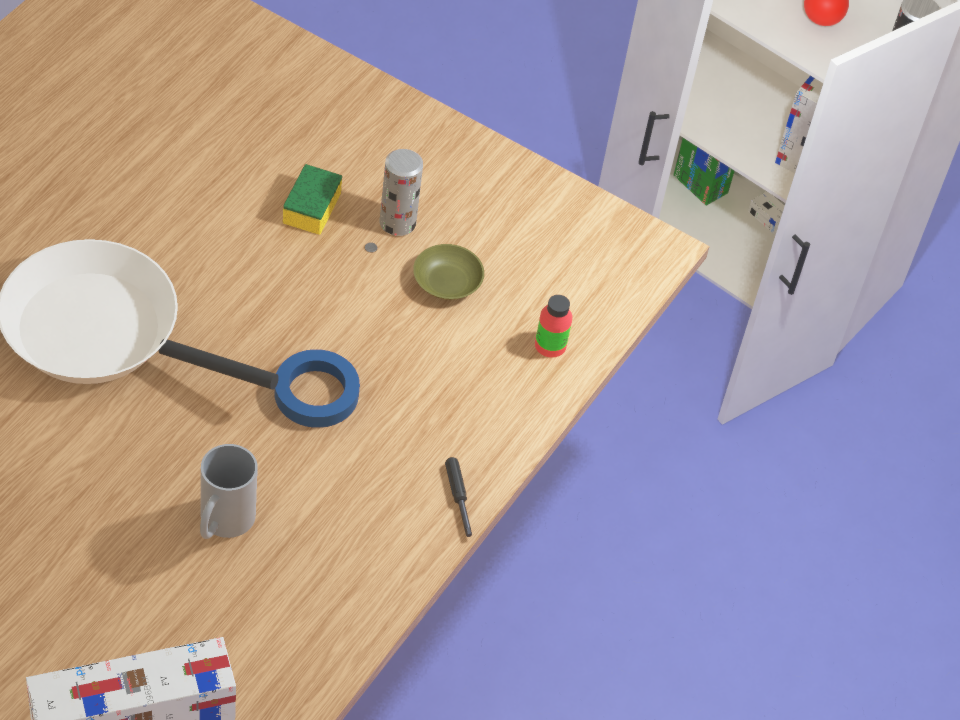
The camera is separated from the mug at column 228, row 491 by 274 centimeters.
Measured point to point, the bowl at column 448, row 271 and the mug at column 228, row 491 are 55 centimeters apart.
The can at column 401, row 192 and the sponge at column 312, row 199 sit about 14 centimeters from each other.
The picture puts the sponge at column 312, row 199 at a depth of 314 centimeters.
